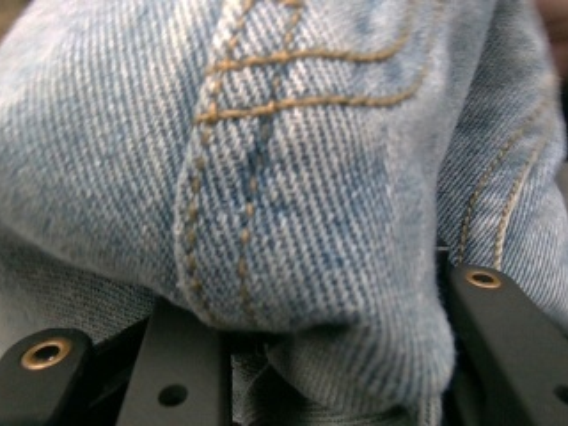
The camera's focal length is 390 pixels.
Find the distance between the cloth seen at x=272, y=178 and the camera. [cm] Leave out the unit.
5.6
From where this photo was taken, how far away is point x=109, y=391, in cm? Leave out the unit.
6.8
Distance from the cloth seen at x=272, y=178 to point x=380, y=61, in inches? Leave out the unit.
1.1
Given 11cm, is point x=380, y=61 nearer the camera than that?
Yes.
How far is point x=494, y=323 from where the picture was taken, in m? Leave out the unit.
0.067
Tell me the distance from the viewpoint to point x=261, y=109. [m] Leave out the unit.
0.057
